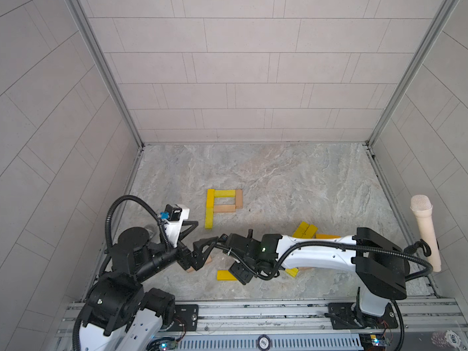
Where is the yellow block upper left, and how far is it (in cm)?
(210, 192), 102.5 cm
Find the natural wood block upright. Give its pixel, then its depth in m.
(220, 208), 0.986 m
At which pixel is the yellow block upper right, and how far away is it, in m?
(217, 193), 1.041 m
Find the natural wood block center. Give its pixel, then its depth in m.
(239, 191), 1.030 m
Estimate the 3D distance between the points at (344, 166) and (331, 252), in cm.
73.9
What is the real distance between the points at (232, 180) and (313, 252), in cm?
62.4
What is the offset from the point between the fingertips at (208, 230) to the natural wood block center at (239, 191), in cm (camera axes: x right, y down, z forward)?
7.1, -5.5, 39.5
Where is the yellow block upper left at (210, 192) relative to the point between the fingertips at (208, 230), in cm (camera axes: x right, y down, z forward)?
-5.4, -5.3, 39.0
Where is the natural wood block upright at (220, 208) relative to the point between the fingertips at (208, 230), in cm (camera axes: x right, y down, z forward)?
-0.6, 0.5, 35.2
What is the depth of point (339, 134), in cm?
123.5
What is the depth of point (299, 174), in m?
1.110
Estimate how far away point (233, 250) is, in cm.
60.7
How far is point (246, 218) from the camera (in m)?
0.966
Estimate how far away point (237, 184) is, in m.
1.077
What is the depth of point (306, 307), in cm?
77.6
